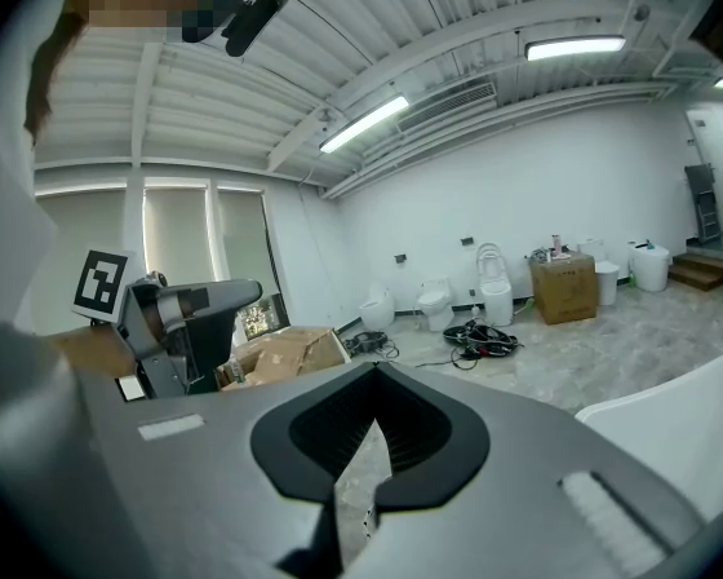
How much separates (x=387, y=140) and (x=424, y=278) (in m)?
2.20

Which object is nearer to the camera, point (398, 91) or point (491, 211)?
point (398, 91)

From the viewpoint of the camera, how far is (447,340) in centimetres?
206.5

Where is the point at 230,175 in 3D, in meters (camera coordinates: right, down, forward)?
(-1.824, -1.492, 2.131)

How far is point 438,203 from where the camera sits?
2.58 meters

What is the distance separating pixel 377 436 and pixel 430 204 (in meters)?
2.87

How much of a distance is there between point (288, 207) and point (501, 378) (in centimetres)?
337.7

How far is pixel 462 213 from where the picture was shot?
94.90 inches

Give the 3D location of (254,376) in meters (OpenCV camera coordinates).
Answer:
(-0.798, 0.661, 1.338)

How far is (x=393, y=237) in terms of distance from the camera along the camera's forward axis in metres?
3.16

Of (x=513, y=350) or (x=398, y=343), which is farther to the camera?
(x=398, y=343)

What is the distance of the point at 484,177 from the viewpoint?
208.7 centimetres

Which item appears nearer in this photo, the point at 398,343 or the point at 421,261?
the point at 398,343

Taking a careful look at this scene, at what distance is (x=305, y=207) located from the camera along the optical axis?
10.096 feet

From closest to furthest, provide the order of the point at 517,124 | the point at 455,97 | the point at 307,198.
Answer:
the point at 455,97 → the point at 517,124 → the point at 307,198

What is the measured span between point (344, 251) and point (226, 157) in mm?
2422

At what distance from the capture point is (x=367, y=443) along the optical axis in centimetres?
106.9

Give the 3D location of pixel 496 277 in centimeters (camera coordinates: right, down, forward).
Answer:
(172.9, -12.5, 216.0)

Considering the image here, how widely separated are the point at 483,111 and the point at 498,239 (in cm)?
169.1

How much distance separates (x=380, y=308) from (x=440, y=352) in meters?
1.32

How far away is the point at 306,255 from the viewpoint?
9.941 ft

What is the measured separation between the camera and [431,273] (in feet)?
9.60

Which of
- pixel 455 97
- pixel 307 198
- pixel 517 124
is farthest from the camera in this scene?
pixel 307 198
